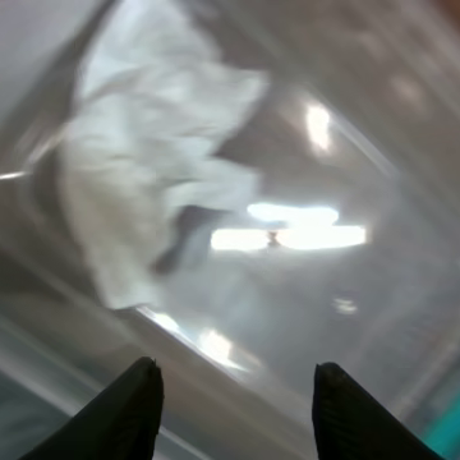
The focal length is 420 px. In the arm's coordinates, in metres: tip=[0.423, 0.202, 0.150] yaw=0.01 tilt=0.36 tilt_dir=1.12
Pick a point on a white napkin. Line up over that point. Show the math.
White napkin: pixel (165, 102)
Going straight down, the gripper lands at: (193, 255)
Gap right in the picture ≈ -0.015 m
Gap up in the picture ≈ 0.079 m
Picture right, in the arm's axes = (cos(yaw), sin(yaw)) = (cos(0.01), sin(0.01)) = (1.000, 0.010)
Picture up, in the arm's axes = (-sin(yaw), cos(yaw)) = (-0.010, 1.000)
Move = gap right * picture right + gap up * picture up = -0.015 * (1.000, 0.010) + 0.079 * (-0.010, 1.000) = (-0.016, 0.079) m
Goal = tip + move = (0.423, 0.202) + (-0.016, 0.079) = (0.407, 0.281) m
Length of the move = sqrt((-0.016)^2 + 0.079^2) = 0.081 m
Lined up already (within 0.02 m)? 0.081 >= 0.02, so no
